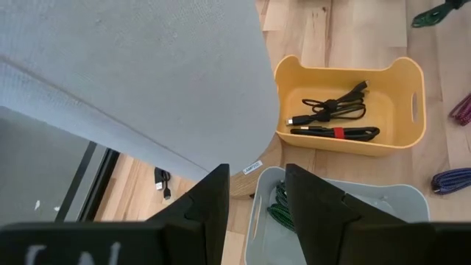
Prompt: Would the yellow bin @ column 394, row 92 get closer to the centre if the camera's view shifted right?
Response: yes

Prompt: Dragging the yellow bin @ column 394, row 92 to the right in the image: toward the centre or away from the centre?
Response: away from the centre

